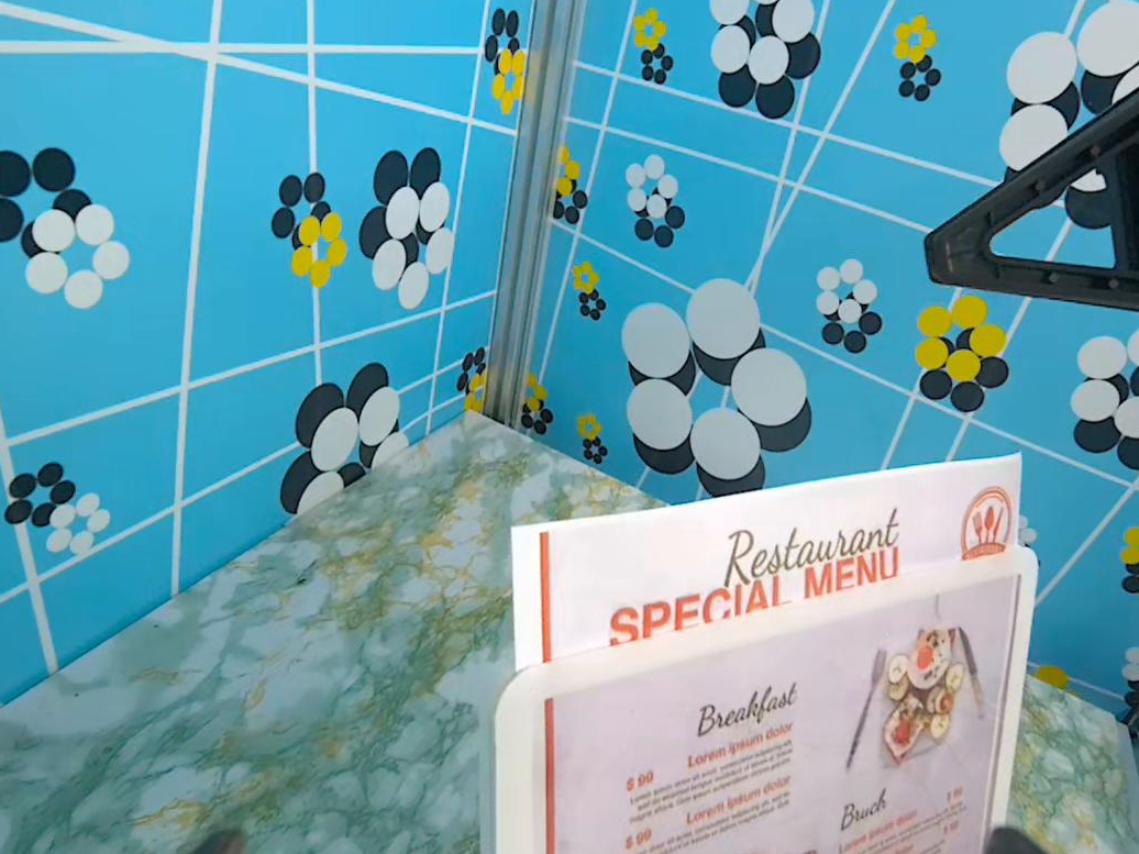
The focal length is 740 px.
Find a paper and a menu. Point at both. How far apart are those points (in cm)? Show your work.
Paper: pixel (619, 579), depth ~ 19.0 cm
Menu: pixel (752, 776), depth ~ 22.6 cm
Difference in the image plane ~ 7.5 cm
Depth difference = 22.6 - 19.0 = 3.6 cm
Total distance = sqrt(difference in the image plane**2 + depth difference**2) = sqrt(7.5**2 + 3.6**2) = 8.3 cm
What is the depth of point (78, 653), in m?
0.499
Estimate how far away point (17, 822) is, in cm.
40.0
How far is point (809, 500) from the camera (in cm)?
21.6
